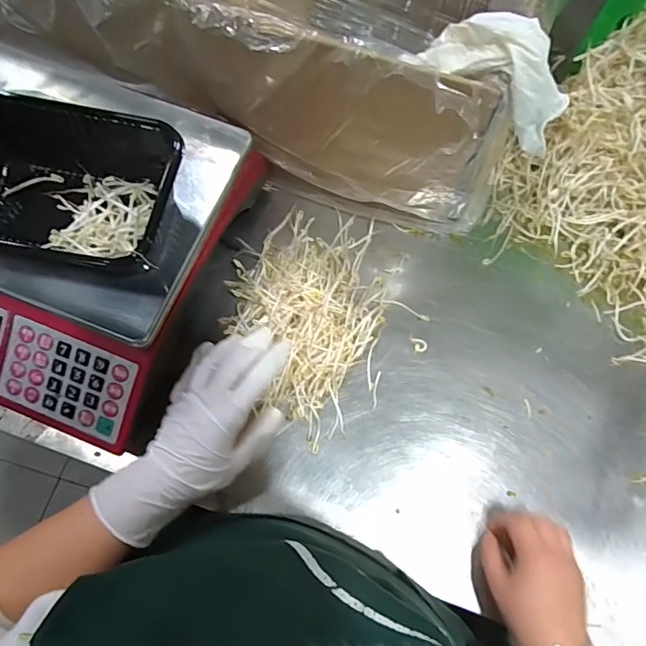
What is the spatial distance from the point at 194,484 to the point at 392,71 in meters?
0.34

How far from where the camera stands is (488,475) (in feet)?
1.44

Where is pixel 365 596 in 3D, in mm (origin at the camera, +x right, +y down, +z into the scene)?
(23, 149, 254)

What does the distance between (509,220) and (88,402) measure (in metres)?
0.47

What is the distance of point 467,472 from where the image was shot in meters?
0.44

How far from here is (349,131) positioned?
0.39 metres

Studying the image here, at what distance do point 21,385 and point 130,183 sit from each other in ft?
0.66

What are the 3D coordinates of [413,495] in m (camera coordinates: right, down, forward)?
(0.084, 0.161, 0.433)

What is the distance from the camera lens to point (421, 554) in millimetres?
419

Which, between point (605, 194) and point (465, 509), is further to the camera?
point (605, 194)

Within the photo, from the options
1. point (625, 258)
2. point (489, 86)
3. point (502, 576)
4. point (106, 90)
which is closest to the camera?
point (489, 86)

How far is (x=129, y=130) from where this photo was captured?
1.208 feet

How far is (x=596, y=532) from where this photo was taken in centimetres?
42.7

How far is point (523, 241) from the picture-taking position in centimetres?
52.0

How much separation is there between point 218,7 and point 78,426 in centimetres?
35.7

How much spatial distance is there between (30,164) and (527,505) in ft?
1.75

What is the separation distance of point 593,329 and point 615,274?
68mm

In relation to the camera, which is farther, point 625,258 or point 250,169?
point 625,258

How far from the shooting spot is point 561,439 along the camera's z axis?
45.5 cm

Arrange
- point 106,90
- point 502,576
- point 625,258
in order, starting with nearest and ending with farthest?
point 502,576, point 106,90, point 625,258

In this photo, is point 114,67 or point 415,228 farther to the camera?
point 415,228

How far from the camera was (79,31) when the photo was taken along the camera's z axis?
37.6cm

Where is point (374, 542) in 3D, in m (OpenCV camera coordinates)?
(0.046, 0.198, 0.420)
